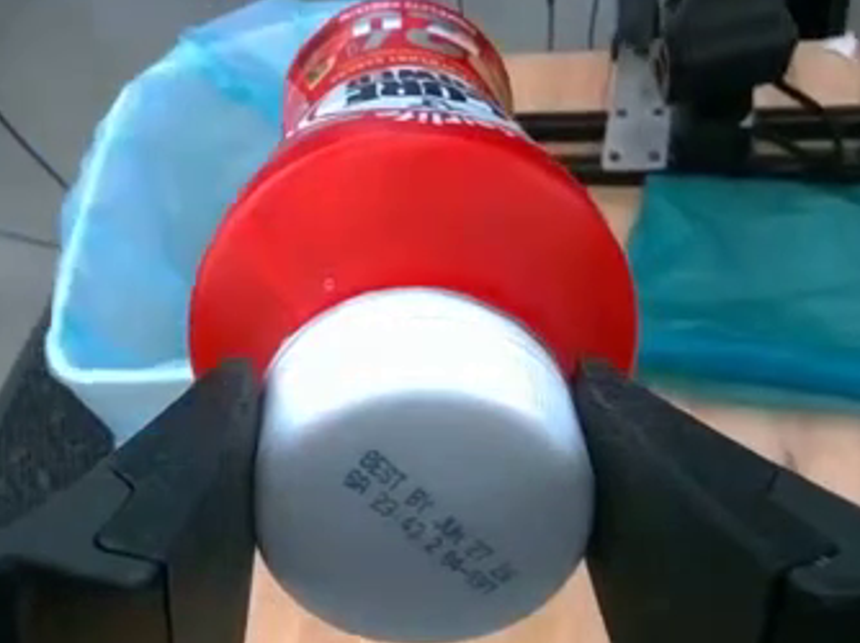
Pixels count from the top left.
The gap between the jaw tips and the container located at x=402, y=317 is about 0.021 m.
